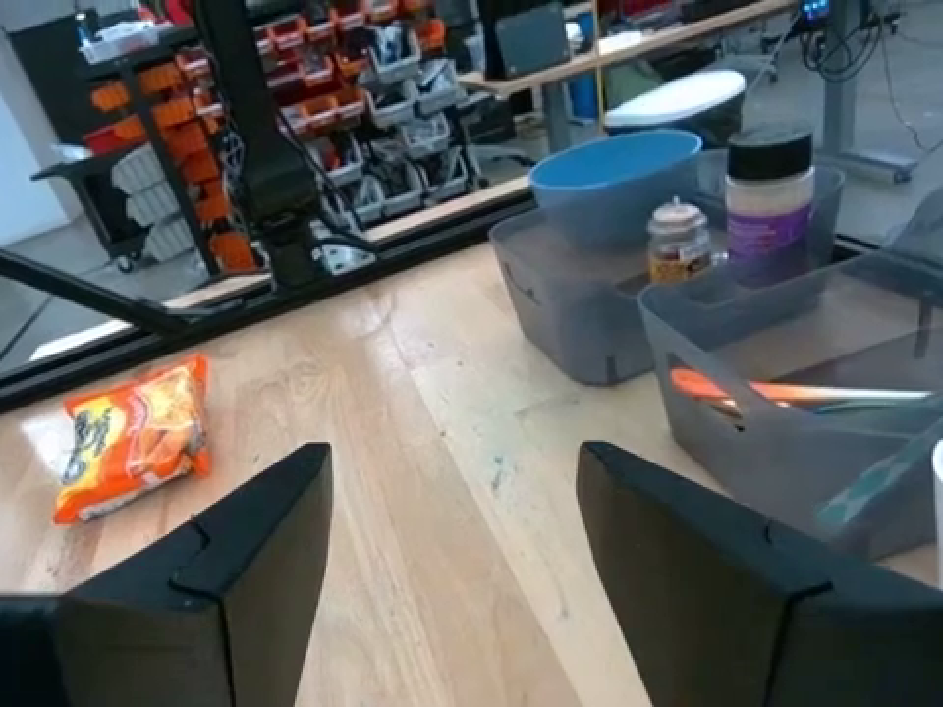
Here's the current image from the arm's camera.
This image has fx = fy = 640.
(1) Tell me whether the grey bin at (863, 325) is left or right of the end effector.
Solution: Right.
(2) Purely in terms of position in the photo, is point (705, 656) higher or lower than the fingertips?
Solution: Lower.
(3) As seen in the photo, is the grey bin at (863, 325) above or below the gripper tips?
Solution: Above.
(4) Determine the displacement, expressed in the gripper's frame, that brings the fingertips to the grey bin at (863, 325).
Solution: Right: 27.3 cm; down: 6.0 cm; forward: 26.6 cm.
